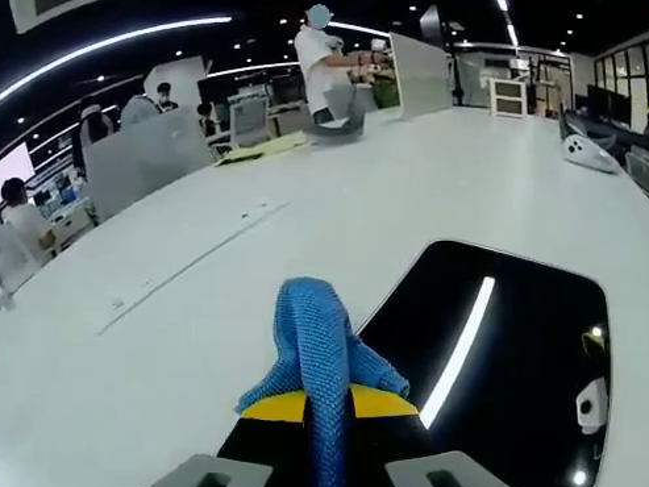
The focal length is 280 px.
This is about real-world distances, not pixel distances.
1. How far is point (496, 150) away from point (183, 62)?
609.5 cm
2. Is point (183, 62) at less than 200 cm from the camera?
no
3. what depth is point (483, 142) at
54.2 cm
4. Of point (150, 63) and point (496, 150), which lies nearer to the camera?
point (496, 150)
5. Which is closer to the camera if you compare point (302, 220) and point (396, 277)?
point (396, 277)
